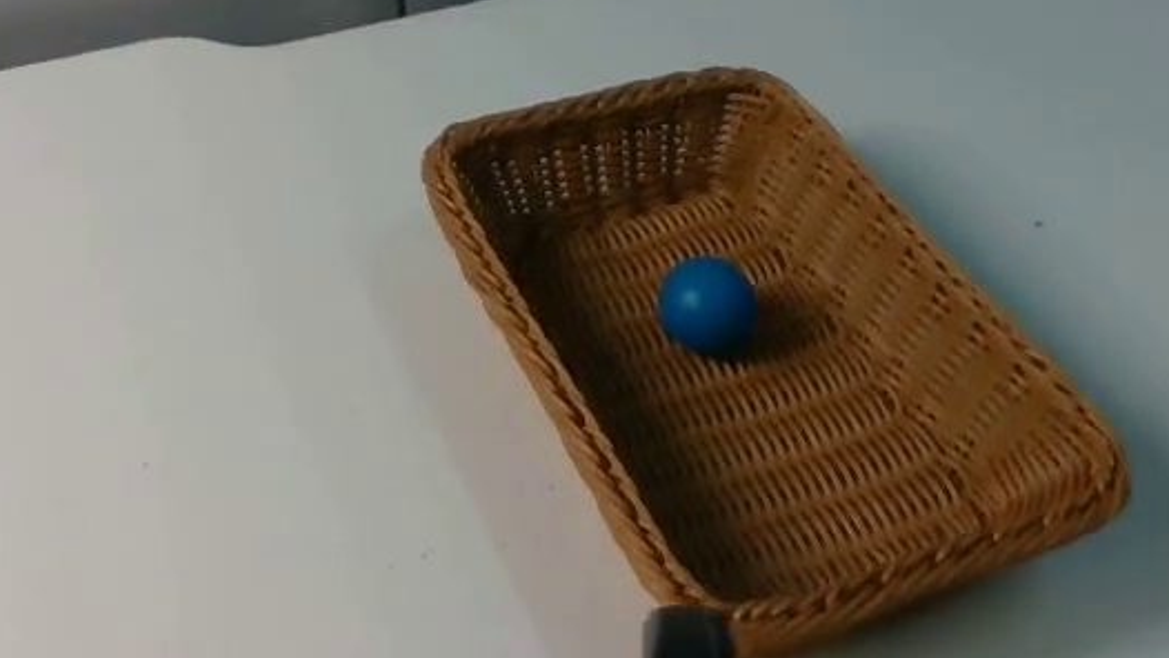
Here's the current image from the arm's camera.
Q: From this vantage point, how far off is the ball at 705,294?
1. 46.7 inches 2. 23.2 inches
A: 2
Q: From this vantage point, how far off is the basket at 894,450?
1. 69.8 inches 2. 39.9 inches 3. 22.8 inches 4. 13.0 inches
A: 3
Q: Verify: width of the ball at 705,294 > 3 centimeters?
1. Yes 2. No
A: 1
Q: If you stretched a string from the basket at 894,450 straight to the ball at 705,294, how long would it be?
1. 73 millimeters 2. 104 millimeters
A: 2
